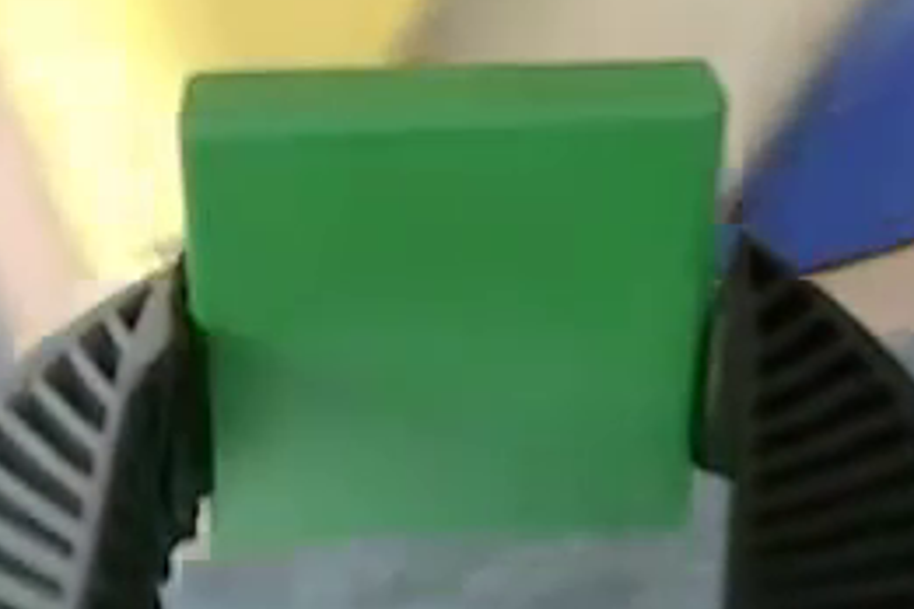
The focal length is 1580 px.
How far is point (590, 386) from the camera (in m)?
0.12
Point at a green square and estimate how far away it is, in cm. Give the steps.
Pixel: (449, 260)
Opposite edges: (195, 314), (709, 298)
Apparent size = √((709 − 195)² + (314 − 298)²) = 514 px
Real size ≈ 3.7 cm
Depth = focal length × real size / apparent size = 1580 × 3.7 / 514 = 11.4 cm
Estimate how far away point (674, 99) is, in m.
0.11
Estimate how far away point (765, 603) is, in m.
0.09
